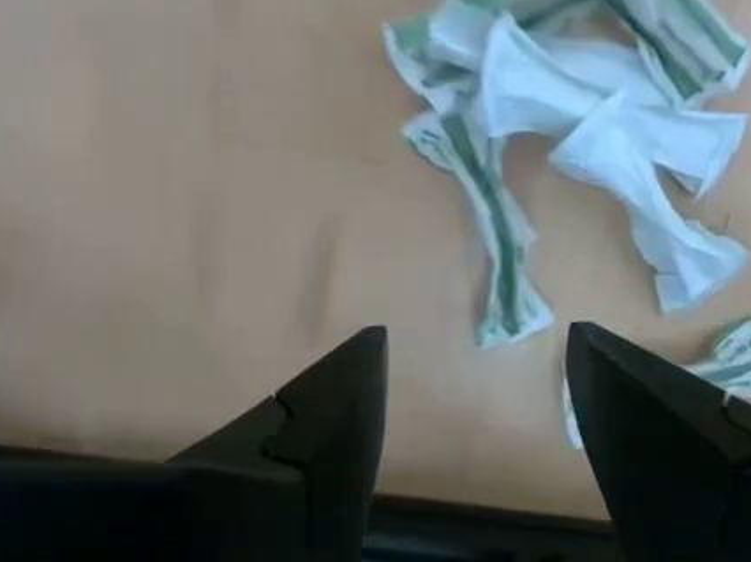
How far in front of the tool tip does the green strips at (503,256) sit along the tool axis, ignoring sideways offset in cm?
7.7
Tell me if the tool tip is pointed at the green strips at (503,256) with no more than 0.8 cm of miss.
no
